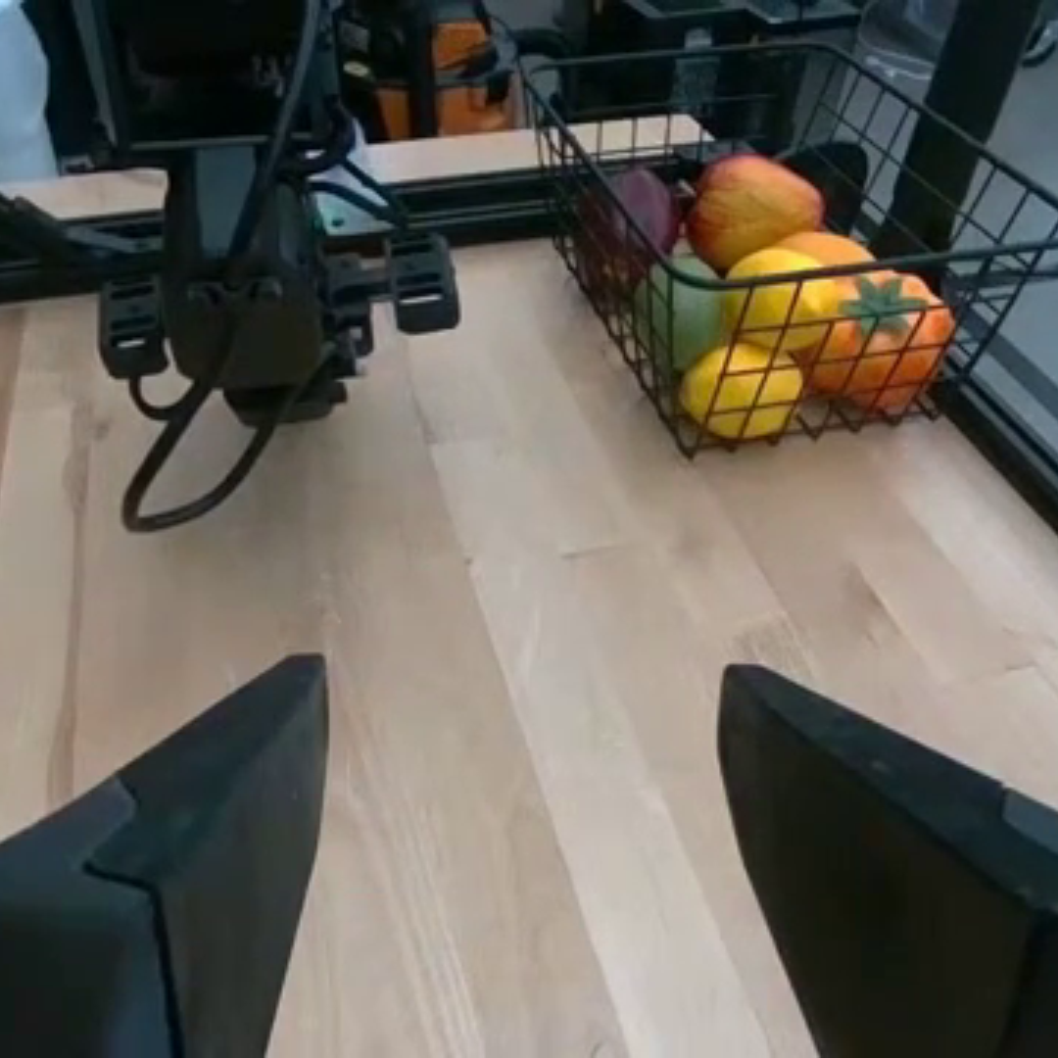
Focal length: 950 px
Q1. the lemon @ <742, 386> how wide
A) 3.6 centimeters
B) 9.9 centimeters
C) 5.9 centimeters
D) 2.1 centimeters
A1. C

